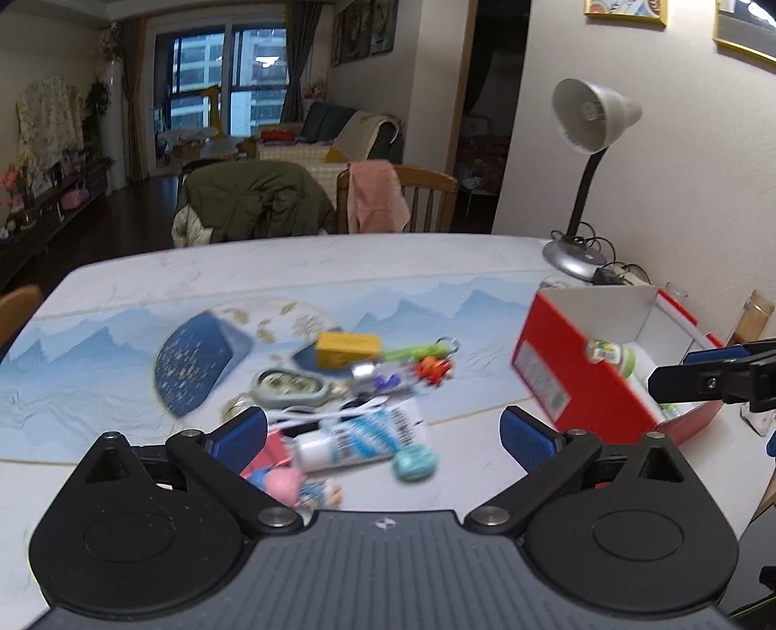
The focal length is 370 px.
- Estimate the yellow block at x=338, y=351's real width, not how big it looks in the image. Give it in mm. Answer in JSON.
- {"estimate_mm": 36}
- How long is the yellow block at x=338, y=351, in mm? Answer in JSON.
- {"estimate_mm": 71}
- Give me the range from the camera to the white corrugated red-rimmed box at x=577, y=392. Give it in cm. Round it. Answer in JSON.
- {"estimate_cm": 33}
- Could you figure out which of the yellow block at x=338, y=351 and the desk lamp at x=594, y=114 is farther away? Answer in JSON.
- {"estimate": "desk lamp"}
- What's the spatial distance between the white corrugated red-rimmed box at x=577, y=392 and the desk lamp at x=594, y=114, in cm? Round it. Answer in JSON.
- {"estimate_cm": 50}
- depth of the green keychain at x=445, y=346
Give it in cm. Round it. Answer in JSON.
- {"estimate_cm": 44}
